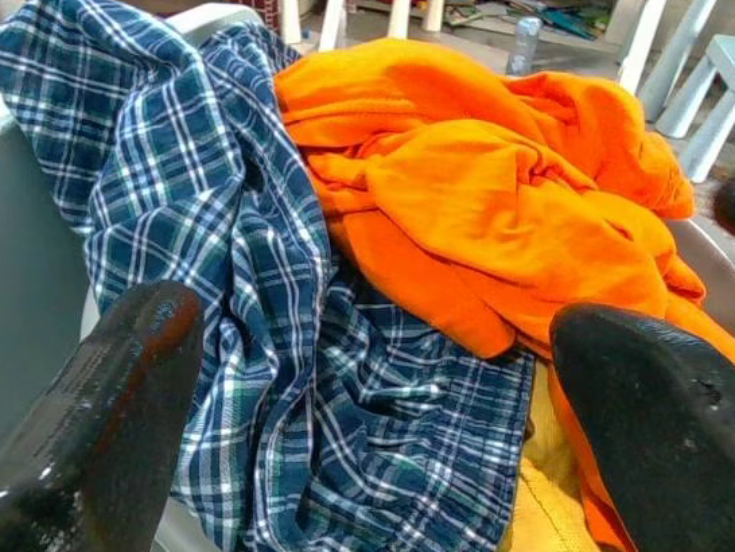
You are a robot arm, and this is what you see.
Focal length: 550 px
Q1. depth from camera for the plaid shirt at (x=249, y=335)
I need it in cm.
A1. 17.6 cm

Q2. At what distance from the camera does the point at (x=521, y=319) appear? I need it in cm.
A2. 18.5 cm

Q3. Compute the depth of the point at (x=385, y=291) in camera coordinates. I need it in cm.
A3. 21.0 cm

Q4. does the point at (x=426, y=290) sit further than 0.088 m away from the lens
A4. yes

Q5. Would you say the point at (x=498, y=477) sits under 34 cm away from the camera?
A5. yes

